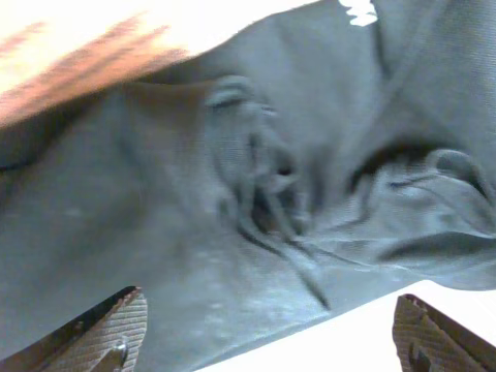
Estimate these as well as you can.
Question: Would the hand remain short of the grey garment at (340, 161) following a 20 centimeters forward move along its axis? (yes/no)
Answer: no

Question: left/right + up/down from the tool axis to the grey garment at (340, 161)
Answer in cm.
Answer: right: 3.7, then up: 0.5

